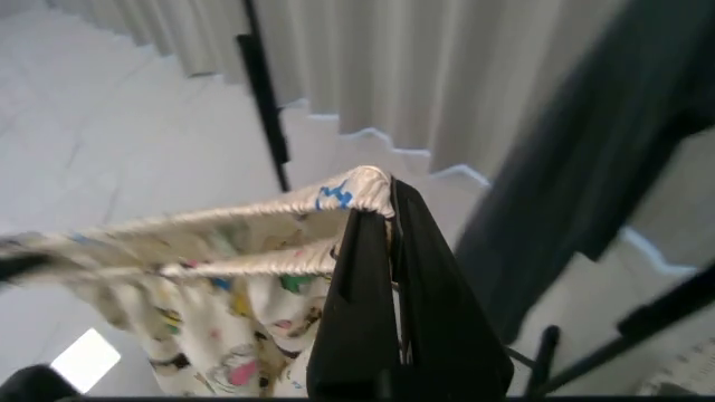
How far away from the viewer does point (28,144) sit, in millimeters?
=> ~1519 millimeters
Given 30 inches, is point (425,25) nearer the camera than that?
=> no
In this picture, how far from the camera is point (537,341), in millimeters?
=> ~966 millimeters
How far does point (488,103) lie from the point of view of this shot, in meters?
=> ~1.118 meters
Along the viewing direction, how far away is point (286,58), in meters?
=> ~1.485 meters
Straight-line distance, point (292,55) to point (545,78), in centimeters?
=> ~96.5 centimeters
